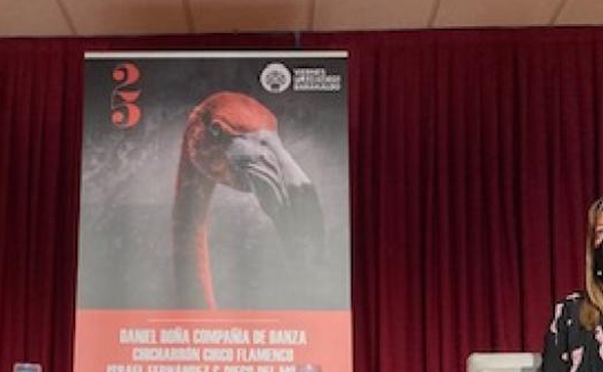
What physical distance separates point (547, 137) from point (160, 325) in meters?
2.16

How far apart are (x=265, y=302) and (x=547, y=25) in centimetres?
213

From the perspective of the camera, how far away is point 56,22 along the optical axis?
491 cm

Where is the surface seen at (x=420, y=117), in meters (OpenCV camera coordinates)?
(0.51, -0.29, 5.07)

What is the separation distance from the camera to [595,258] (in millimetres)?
3158

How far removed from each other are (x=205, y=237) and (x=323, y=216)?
392mm

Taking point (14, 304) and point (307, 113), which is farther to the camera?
point (14, 304)

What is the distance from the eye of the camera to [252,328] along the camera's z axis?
3631mm

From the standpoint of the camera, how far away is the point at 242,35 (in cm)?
512

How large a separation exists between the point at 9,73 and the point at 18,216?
661mm

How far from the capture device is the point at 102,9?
479 cm

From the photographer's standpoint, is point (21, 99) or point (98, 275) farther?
point (21, 99)

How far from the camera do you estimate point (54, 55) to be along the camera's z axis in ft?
16.8

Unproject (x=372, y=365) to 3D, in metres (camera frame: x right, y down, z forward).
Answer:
(0.30, 0.75, 4.85)

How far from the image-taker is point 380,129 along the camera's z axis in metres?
5.06

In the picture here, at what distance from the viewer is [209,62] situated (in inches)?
153

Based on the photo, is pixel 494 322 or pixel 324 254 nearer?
pixel 324 254

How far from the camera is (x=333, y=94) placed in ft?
12.8

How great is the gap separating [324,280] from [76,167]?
173 cm

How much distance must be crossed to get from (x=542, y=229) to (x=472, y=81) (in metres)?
0.71

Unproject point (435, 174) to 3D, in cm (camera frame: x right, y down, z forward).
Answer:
(57, -5, 502)
